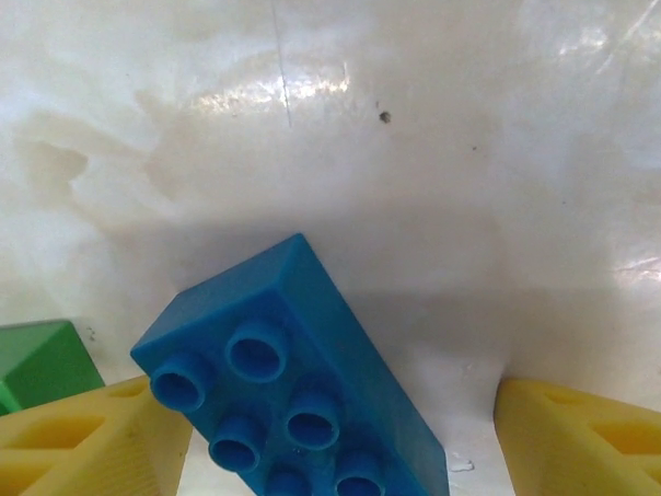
What two moves in the plane at right angles to the fingers would put the TCP in line with the green brick at <47, 365> in cm? Count right and down as positive.
Answer: -6.3, -0.8
What two moves in the plane at right angles to the fingers would put the TCP in line with the blue brick at <258, 353> in cm? Use signs: + is right and down.
Answer: -1.4, -2.4
